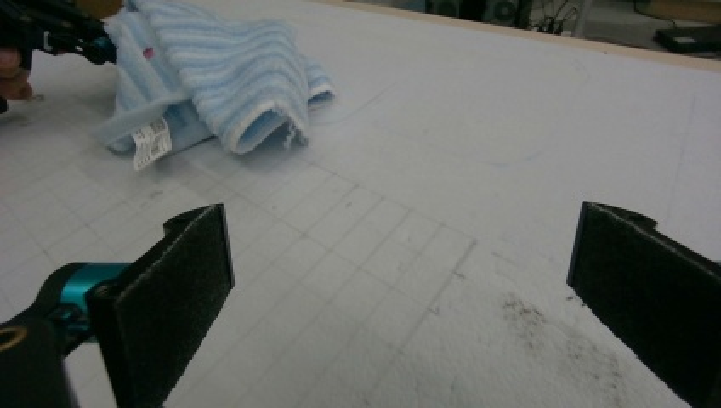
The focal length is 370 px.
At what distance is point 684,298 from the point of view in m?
0.064

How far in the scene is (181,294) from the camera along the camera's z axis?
0.070 m

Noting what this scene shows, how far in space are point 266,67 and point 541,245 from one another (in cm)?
20.0

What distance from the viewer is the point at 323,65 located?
35.4 cm

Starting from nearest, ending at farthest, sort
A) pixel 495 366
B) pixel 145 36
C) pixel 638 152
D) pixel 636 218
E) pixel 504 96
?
pixel 636 218 → pixel 495 366 → pixel 638 152 → pixel 145 36 → pixel 504 96

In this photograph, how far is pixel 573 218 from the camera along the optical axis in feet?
0.642

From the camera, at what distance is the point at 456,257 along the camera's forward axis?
0.603 feet

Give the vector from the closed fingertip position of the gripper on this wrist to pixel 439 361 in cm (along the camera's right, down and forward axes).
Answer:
(2.3, 5.7, 3.5)

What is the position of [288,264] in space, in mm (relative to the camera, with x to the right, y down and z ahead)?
(-36, 31, 188)

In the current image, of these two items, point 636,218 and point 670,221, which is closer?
point 636,218

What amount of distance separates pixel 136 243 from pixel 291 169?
3.92 inches

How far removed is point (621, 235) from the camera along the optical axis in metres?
0.076

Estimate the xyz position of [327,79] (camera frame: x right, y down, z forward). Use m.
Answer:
(-0.027, -0.101, 0.301)

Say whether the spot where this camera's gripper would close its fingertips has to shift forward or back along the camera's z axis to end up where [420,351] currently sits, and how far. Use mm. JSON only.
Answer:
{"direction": "forward", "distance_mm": 39}

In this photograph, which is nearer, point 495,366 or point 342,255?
point 495,366

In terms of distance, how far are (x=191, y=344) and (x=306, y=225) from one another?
13.6 cm

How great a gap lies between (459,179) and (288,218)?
4.13 inches

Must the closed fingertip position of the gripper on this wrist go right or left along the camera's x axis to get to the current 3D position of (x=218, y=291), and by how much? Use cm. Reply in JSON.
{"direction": "left", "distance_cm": 4.1}

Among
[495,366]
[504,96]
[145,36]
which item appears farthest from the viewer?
[504,96]

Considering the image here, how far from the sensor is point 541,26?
6.207 feet

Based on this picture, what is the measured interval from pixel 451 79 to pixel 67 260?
0.299 meters

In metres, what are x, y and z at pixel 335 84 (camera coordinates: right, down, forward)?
(-0.021, -0.105, 0.325)

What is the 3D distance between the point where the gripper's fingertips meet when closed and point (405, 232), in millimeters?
87

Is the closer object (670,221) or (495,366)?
(495,366)

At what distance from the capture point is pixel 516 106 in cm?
27.8

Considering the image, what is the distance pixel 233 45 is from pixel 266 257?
0.173m

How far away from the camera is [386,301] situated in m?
0.169
